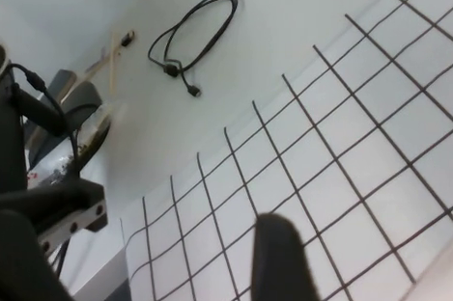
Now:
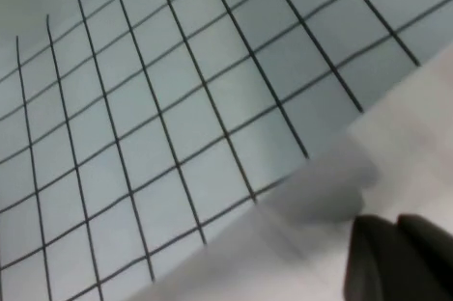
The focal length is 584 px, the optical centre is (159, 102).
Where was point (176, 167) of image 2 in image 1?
[344, 291]
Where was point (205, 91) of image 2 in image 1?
[365, 208]
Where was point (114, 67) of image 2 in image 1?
[265, 192]
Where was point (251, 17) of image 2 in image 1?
[404, 129]
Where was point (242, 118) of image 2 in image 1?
[411, 232]
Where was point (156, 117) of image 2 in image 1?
[316, 239]
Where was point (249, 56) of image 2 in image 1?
[408, 168]
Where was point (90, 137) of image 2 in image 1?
[249, 265]
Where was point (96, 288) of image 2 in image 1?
out of view
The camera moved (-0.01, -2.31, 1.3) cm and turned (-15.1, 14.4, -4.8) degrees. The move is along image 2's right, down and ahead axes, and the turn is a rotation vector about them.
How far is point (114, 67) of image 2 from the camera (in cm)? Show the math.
Match in image 1: (265, 192)
Lens distortion: small
Without the rotation = (265, 192) rotated by (15.1, -14.4, 4.8) degrees = (115, 39)
Parallax in y = 39 − 67 = -28 px
Pixels from centre = 39 − 102 = -63 px
Depth = (focal length × move down − pixels from centre × move ahead) ÷ parallax = (584 × (-2.31) − (-63) × 1.3) ÷ (-28) = (-1349.04 − (-81.9)) ÷ (-28) = -1267.14 ÷ (-28) = 45.3 cm
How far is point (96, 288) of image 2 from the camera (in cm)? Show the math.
Match in image 1: out of view, so can't triangulate
Depth ≈ 37.6 cm
